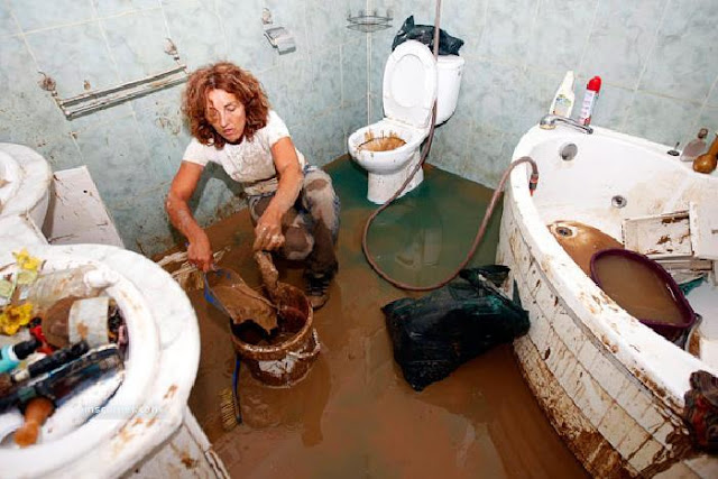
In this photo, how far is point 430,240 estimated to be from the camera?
7.11ft

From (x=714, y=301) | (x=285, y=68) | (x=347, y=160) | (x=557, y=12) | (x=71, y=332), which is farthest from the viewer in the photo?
(x=347, y=160)

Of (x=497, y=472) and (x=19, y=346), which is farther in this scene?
(x=497, y=472)

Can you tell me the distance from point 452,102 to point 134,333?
209 centimetres

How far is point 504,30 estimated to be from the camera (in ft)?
6.61

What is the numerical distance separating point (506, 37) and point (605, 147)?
2.43 feet

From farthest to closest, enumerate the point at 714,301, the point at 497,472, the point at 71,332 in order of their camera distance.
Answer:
1. the point at 714,301
2. the point at 497,472
3. the point at 71,332

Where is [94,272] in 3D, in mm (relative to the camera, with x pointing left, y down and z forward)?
(537, 66, 807)

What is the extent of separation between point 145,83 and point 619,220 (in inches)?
88.5

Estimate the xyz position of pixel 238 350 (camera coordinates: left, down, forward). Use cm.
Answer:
(41, 38, 136)

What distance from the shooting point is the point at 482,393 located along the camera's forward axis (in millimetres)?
1476

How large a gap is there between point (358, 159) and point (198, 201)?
888mm

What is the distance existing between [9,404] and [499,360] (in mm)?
1474

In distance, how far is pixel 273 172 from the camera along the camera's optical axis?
172cm

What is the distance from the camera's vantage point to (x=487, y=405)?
1.44 m

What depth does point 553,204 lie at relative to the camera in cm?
204

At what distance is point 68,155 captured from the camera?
1620mm

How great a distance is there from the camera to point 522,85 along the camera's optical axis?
208cm

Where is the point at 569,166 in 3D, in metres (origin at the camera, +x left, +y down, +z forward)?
(-1.03, -0.36, 1.94)

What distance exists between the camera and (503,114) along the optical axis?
2238 mm

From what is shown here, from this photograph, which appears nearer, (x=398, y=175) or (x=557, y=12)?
(x=557, y=12)

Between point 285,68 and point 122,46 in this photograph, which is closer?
point 122,46

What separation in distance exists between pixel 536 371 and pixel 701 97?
1.32 metres
